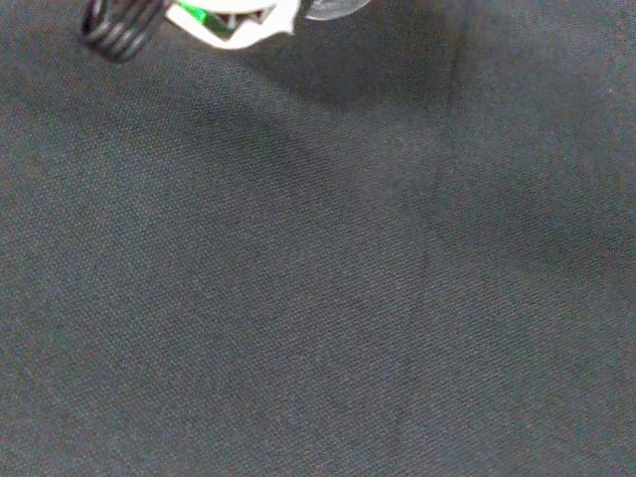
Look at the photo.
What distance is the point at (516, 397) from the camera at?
0.139 m
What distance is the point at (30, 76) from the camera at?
0.131 m
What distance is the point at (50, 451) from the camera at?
0.111 m
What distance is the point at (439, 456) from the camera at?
0.130 m
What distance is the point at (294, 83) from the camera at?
0.148 m
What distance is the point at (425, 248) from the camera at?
0.144 m
